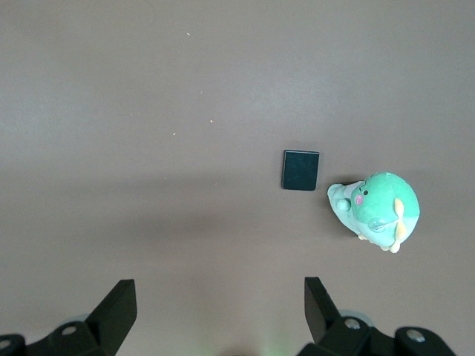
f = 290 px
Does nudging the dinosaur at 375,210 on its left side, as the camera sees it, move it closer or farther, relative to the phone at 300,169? Farther
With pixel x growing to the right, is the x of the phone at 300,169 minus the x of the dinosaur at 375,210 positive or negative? Negative
